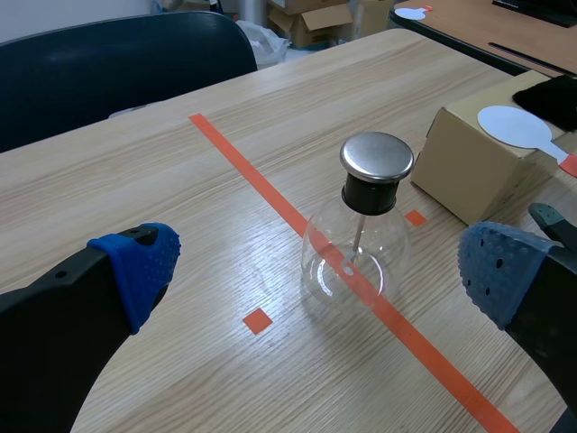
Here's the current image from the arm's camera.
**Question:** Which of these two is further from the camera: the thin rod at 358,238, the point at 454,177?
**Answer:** The point at 454,177

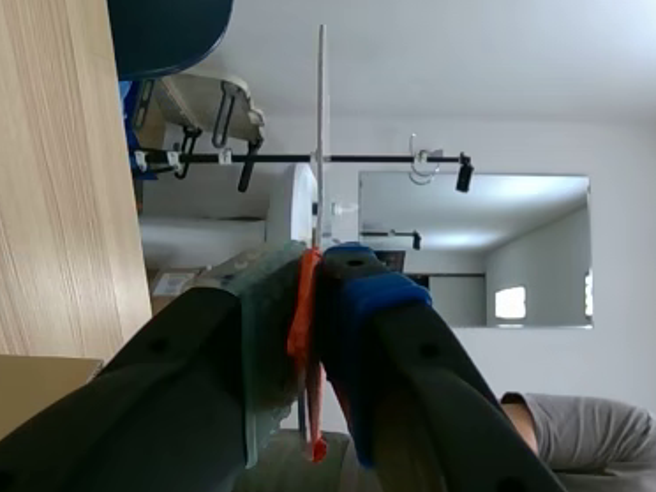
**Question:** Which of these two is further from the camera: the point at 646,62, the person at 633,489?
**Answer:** The point at 646,62

